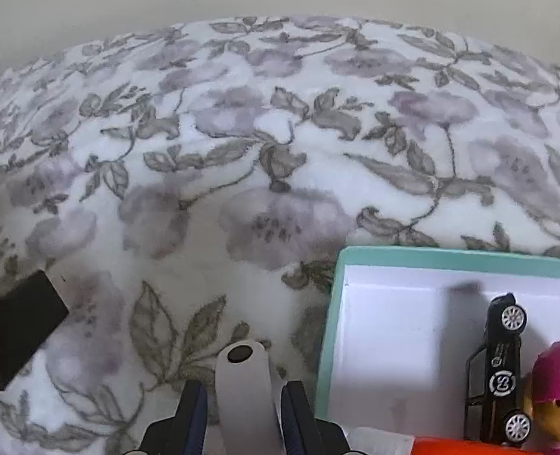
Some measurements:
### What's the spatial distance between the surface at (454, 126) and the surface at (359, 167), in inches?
That's roughly 3.4 inches.

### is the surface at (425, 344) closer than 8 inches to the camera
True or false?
true

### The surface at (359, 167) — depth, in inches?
Its depth is about 8.7 inches.

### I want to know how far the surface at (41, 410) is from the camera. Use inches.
It's 6.1 inches away.

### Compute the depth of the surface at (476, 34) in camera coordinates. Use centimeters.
About 33.3 centimeters from the camera.

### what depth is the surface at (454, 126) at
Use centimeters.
It's roughly 23.9 centimeters from the lens.

